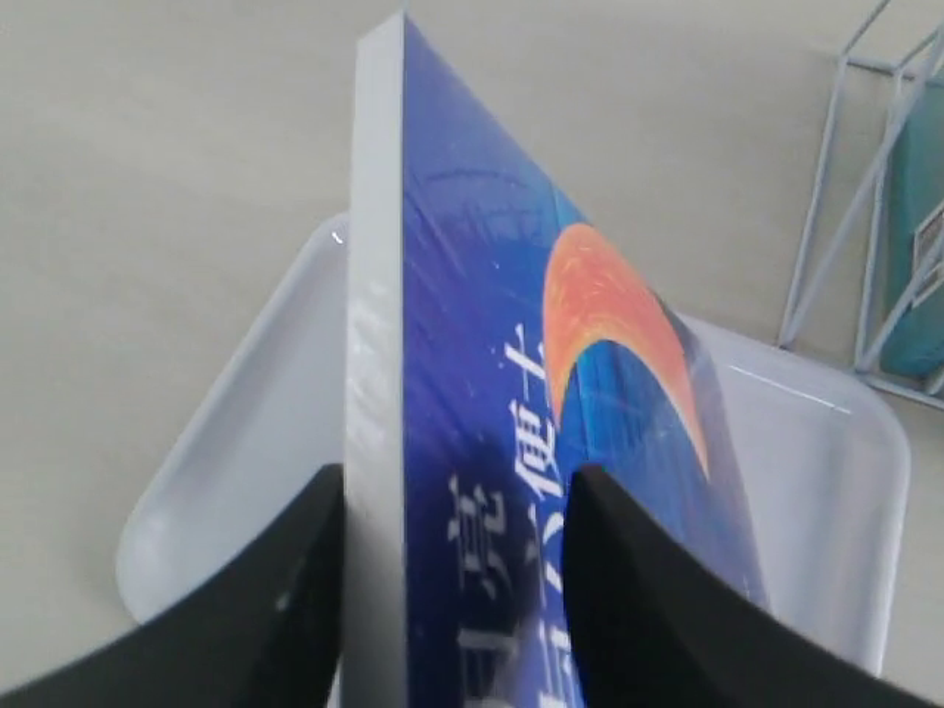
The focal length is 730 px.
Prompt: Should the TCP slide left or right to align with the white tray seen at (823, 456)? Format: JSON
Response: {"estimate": "right"}

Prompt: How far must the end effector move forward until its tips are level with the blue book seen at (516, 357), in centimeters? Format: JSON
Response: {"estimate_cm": 2.2}

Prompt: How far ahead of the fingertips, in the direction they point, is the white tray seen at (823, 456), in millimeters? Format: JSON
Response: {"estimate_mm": 150}

